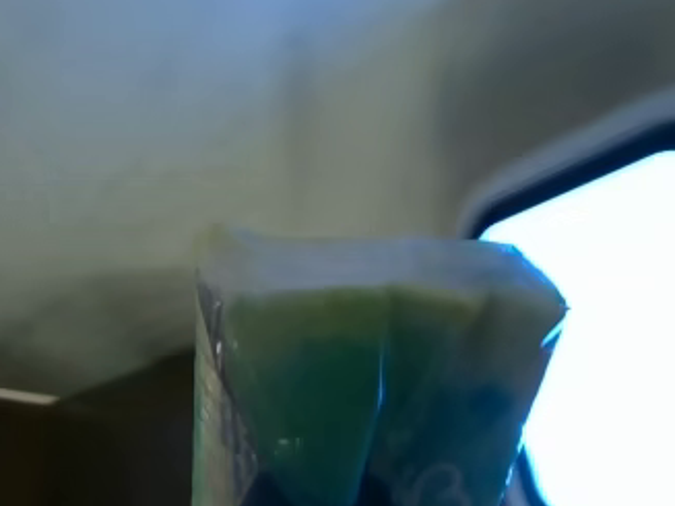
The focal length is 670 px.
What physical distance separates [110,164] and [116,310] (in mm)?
173

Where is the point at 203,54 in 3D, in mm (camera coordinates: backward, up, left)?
(-234, 69, 47)

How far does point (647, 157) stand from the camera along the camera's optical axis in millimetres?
152

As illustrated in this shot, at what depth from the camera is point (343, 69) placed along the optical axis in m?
0.24

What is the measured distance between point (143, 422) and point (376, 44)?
0.45 metres

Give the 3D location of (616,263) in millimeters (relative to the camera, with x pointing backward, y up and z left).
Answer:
(-152, -2, -62)

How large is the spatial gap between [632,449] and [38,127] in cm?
24.5

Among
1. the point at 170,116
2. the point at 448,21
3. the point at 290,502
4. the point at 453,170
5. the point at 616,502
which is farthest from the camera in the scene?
the point at 453,170

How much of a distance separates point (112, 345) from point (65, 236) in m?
0.18

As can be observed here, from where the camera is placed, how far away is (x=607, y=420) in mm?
146

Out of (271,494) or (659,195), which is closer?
(271,494)

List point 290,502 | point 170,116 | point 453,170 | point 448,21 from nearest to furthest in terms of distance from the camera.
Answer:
point 290,502 → point 448,21 → point 170,116 → point 453,170

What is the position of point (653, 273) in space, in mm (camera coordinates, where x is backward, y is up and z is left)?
(-144, -4, -67)

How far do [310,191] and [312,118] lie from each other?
0.05m

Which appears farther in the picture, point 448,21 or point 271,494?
point 448,21

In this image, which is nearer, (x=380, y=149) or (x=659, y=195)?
(x=659, y=195)

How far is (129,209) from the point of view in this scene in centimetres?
32.6

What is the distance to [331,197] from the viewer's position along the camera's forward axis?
12.14 inches

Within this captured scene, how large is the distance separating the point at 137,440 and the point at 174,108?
402 millimetres

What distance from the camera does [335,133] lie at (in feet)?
0.88

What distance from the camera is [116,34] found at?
0.23 m

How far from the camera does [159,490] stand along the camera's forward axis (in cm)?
51.3

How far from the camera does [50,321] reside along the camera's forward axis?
1.511ft
